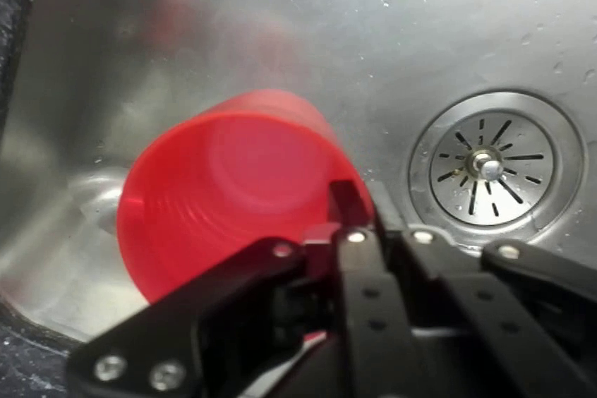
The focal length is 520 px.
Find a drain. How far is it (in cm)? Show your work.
Position in the image: (497, 160)
Opposite edges: (428, 127), (564, 210)
Size in the image = √((564 - 428)² + (210 - 127)²) = 159 px
Physical size ≈ 11.0 cm
Distance = focal length × physical size / size in the image = 520 × 11.0 / 159 = 36.0 cm
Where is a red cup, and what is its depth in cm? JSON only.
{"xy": [227, 181], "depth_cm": 22.8}
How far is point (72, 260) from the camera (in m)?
0.299
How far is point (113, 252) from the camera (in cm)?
32.3
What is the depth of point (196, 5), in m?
0.324
